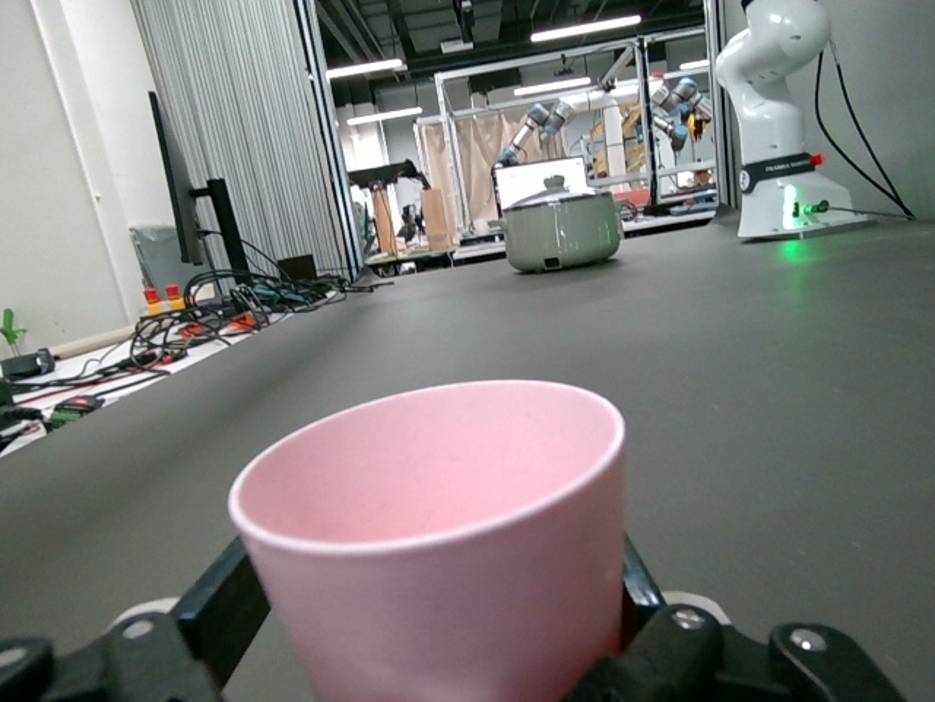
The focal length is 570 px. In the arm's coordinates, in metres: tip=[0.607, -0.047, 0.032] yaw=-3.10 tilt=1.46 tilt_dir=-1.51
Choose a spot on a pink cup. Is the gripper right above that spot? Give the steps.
Pink cup: at (462, 563)
Where the gripper would land: (436, 571)
Offset right in the image ~ 0.016 m
Offset up in the image ~ -0.065 m
Image right, in the arm's axes = (cos(yaw), sin(yaw)) = (cos(-3.10), sin(-3.10)) = (-0.999, -0.042)
Image up, in the arm's axes = (-sin(yaw), cos(yaw)) = (0.042, -0.999)
Move = offset right * image right + offset up * image up = 0.016 * (-0.999, -0.042) + (-0.065) * (0.042, -0.999) = (-0.019, 0.064) m
New position = tip + move = (0.607, -0.047) + (-0.019, 0.064) = (0.588, 0.017) m
Distance to move = sqrt((-0.019)**2 + 0.064**2) = 0.067 m
Lined up (within 0.02 m)? 0.067 >= 0.02, so no
